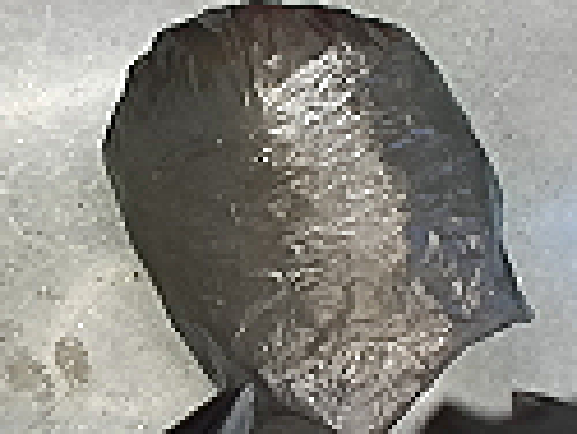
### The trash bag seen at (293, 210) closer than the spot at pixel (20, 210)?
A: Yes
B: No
A: Yes

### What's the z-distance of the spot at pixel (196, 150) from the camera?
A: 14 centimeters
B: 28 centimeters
B: 28 centimeters

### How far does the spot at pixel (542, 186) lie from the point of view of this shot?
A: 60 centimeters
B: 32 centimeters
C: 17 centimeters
A: 60 centimeters

